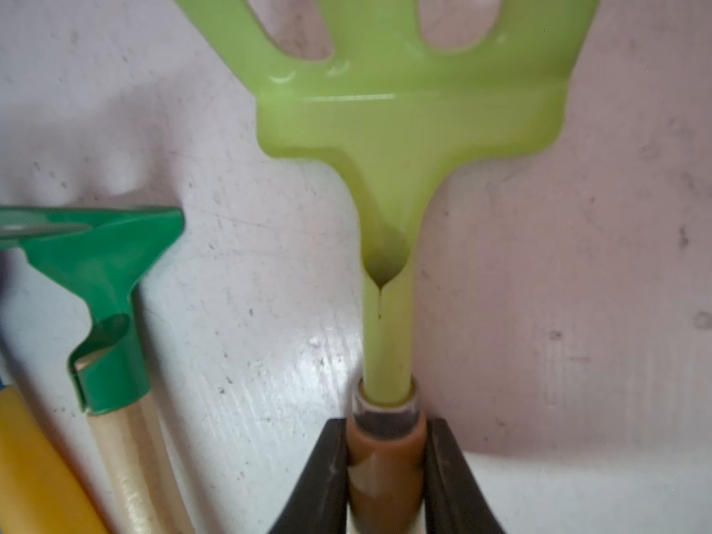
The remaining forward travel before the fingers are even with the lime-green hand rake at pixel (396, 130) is 1.4 centimeters.
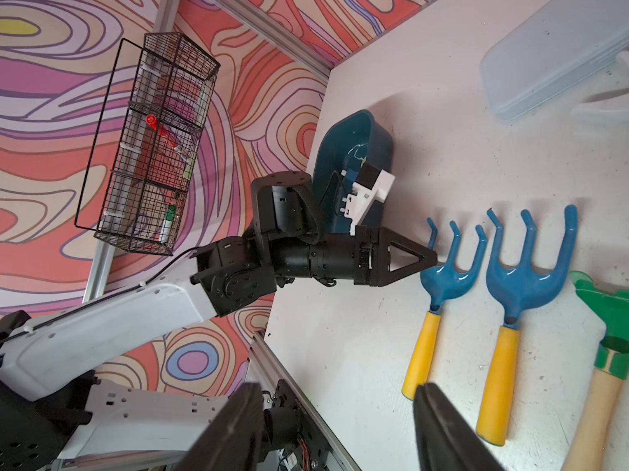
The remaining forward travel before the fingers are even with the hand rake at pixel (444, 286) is 22.7 centimeters.
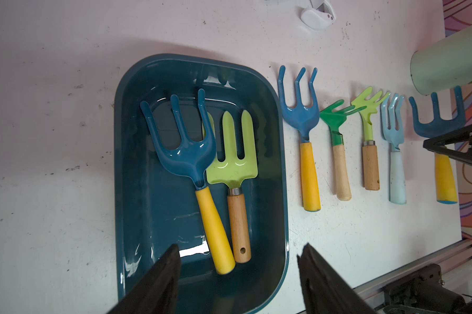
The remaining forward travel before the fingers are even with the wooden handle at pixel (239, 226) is 9.7 centimeters.
